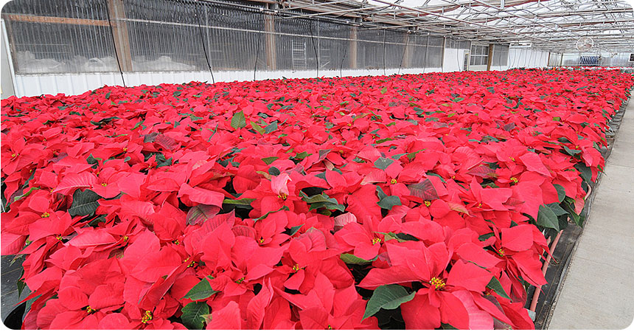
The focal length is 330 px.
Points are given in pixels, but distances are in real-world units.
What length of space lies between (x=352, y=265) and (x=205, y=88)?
3560mm

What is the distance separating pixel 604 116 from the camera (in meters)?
2.11

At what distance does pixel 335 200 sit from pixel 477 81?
4909 mm

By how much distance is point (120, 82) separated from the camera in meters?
5.70

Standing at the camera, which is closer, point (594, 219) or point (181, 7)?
point (594, 219)

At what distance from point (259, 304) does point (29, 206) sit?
67 centimetres

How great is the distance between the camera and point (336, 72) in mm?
9992

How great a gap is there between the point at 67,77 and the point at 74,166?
546 centimetres

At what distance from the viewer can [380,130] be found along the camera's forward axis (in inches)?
58.1

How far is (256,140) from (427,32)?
45.4 feet

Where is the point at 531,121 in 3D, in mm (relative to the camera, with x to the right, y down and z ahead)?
(1101, -229, 1706)

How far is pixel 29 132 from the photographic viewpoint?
1458 millimetres

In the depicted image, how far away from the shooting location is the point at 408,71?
13.5 metres

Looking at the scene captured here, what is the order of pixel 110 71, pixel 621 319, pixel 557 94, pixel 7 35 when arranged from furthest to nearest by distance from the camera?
1. pixel 110 71
2. pixel 7 35
3. pixel 557 94
4. pixel 621 319

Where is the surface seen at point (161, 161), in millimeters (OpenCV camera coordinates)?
(-511, -13, 1091)

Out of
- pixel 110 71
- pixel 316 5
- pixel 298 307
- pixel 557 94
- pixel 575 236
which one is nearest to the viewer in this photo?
pixel 298 307

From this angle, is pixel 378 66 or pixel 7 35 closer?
pixel 7 35

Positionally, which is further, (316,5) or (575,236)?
(316,5)

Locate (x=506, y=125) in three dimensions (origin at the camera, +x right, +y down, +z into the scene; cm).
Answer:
(90, -19, 158)

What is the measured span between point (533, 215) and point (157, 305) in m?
0.73

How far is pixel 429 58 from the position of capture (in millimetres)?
15055

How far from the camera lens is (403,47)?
13.1 metres

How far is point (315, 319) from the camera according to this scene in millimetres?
430
